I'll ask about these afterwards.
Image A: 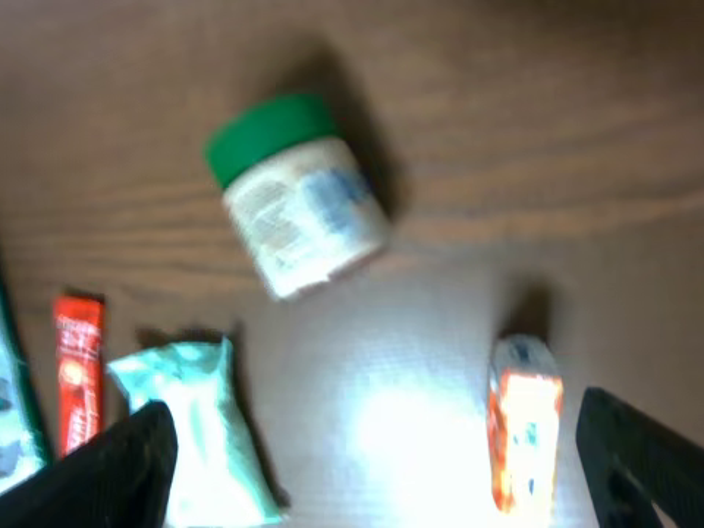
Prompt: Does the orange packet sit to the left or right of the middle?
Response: left

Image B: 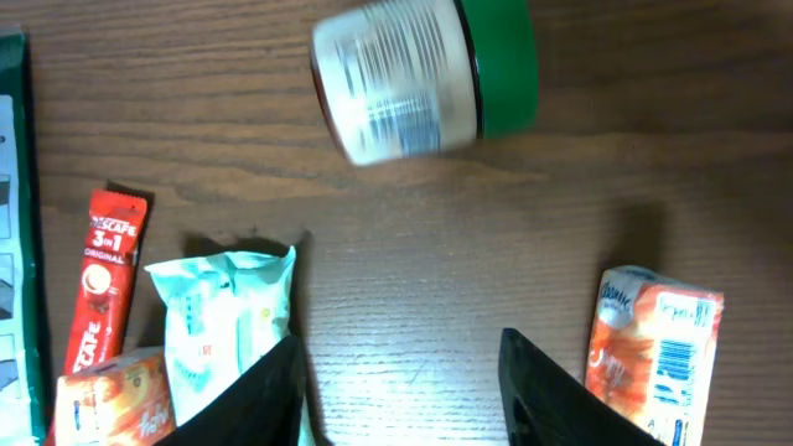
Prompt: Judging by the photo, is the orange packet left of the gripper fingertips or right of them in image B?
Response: right

